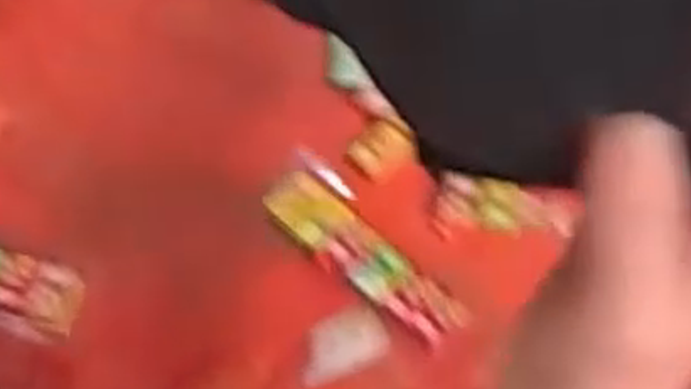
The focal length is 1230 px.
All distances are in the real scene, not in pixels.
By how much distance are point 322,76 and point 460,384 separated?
16.4cm

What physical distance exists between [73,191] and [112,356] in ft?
0.28

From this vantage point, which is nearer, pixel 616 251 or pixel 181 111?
pixel 616 251

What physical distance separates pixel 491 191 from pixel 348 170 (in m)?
0.07

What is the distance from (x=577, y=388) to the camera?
0.29 m

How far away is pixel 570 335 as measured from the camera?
29.4cm

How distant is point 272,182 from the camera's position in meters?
0.58

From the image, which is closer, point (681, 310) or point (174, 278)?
point (681, 310)

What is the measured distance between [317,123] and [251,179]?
42mm

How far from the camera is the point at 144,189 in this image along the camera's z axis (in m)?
0.58

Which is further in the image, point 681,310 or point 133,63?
point 133,63

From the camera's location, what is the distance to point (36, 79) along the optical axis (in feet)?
1.99

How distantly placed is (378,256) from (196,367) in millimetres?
96

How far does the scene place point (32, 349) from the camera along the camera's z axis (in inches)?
21.13

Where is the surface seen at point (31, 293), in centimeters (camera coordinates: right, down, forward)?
(-13.9, 4.4, 54.3)

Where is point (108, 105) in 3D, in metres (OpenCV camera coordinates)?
(-0.115, -0.043, 0.601)

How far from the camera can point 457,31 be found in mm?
267

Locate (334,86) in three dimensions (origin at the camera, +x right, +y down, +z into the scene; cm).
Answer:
(-0.5, -5.2, 59.7)

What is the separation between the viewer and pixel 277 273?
55.8 centimetres

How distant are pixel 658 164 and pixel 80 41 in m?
0.39

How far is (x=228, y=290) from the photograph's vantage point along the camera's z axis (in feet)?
1.82
